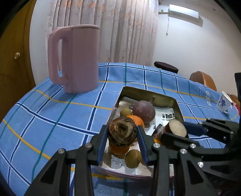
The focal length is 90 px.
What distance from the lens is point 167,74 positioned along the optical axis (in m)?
0.371

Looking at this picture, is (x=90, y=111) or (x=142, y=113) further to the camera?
(x=90, y=111)

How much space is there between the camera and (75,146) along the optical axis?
13.9 centimetres

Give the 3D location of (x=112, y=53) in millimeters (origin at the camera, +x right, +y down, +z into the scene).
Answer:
(-128, -703, 1162)

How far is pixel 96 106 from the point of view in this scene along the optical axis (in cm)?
23.5

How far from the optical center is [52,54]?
0.149 metres

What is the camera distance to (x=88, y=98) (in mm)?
257

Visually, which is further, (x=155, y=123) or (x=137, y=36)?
(x=137, y=36)

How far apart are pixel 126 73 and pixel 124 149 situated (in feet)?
1.016

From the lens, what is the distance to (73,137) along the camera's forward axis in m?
0.152

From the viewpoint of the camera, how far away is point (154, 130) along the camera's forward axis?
190 millimetres

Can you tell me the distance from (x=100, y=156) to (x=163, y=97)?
0.716 feet

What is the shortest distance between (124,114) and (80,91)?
17.0cm

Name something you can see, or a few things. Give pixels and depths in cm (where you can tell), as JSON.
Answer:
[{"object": "round table", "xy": [45, 120], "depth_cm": 16.3}, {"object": "dark stool", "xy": [165, 67], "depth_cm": 179.2}, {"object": "tall pink jug", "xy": [75, 58], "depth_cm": 21.4}, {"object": "metal tin", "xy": [148, 94], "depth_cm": 23.8}, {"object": "purple round fruit", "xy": [144, 111], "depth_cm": 17.8}, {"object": "white flowered cup", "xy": [224, 102]}]

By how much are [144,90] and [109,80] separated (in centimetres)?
17.7

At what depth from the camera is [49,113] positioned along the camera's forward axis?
0.597ft

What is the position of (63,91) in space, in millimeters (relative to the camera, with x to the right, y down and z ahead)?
(-200, -44, 273)

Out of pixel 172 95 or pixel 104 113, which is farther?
pixel 172 95
